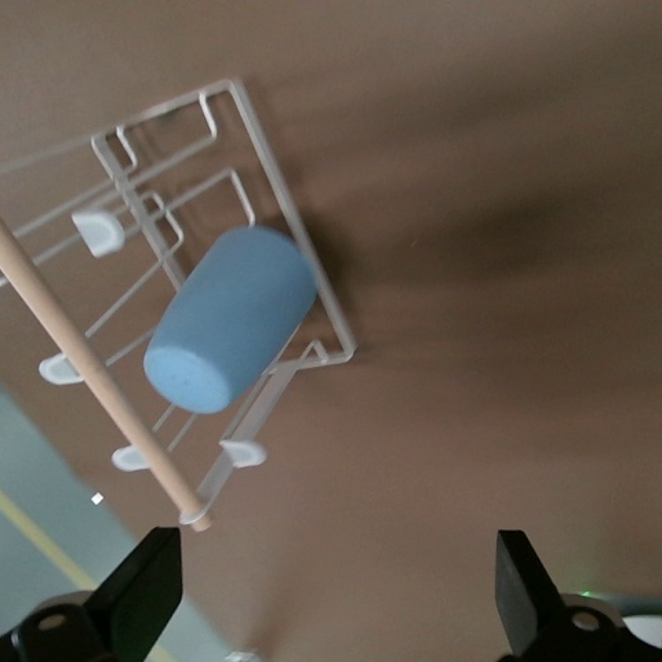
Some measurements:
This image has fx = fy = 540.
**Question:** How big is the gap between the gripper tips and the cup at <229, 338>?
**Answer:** 163mm

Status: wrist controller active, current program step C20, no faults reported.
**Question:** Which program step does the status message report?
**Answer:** The status message reports program step C20.

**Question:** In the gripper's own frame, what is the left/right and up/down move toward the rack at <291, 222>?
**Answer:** 53mm to the left; 127mm up

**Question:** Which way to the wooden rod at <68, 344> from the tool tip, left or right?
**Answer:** Left

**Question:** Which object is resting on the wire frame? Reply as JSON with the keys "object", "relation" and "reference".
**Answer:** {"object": "blue cup", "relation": "on", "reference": "white wire rack"}

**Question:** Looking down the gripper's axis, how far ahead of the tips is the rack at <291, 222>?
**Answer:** 249mm

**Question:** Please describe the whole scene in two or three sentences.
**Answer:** A white wire rack with a wooden rod along one side stands on a plain brown surface, holding a blue cup lying at an angle. Two black gripper fingers show at the bottom corners of the view. At the lower left there is a pale blue-grey area with a yellow stripe across it.

